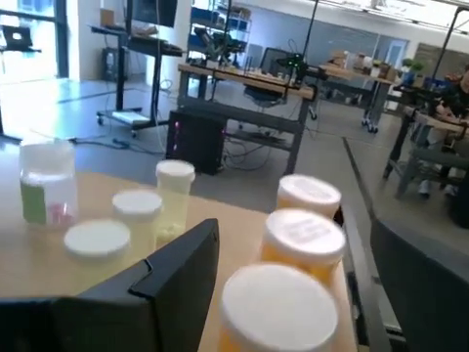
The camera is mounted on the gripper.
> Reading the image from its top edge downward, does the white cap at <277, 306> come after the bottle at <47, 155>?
yes
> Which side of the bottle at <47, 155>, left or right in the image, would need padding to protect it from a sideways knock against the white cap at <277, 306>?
right
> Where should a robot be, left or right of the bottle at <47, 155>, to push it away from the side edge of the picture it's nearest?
left
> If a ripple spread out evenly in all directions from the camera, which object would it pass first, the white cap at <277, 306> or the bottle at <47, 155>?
the white cap
